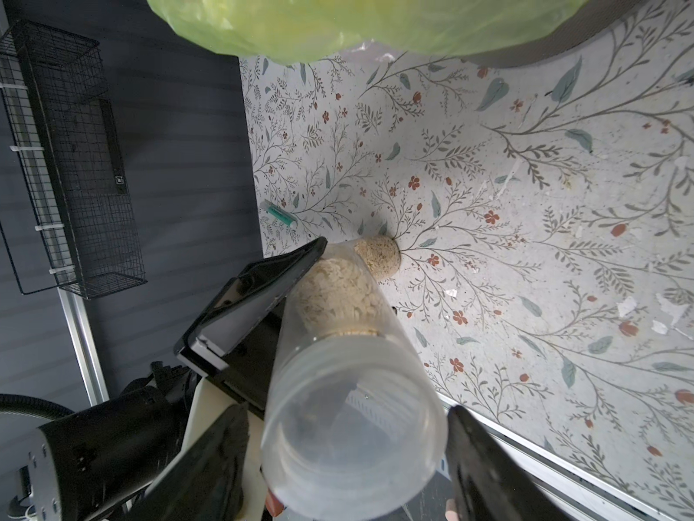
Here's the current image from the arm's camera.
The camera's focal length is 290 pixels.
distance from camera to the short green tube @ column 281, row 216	63cm.
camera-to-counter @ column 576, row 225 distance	26cm.
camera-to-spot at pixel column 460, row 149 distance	32cm.
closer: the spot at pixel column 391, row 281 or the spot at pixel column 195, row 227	The spot at pixel column 391, row 281.
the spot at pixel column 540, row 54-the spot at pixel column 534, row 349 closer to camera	The spot at pixel column 540, row 54.
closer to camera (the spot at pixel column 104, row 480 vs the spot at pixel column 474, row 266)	The spot at pixel column 104, row 480.
